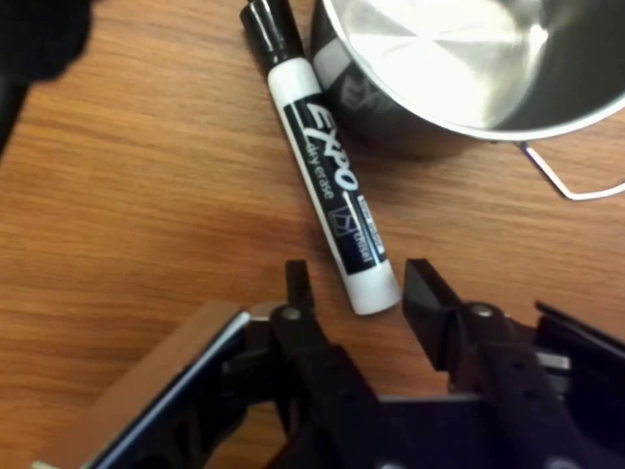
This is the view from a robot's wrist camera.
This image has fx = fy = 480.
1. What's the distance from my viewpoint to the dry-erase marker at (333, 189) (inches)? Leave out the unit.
6.9
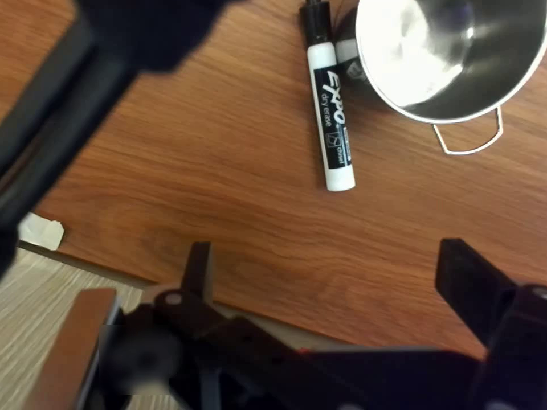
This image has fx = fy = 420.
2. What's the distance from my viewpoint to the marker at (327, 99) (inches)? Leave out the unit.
10.6
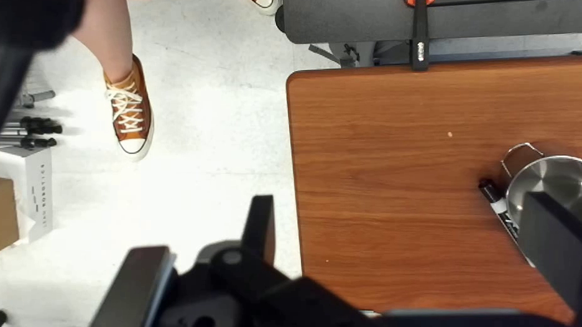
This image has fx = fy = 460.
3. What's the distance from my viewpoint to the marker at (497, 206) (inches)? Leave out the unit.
20.4
